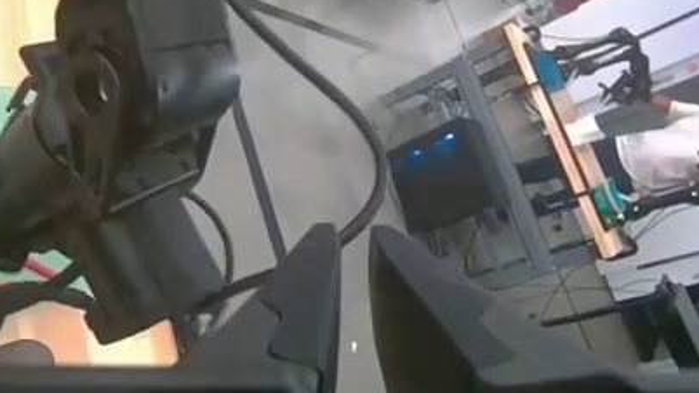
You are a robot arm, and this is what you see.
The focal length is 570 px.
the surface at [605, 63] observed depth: 11.2 feet
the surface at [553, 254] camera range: 10.5 feet
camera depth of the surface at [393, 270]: 0.3 feet
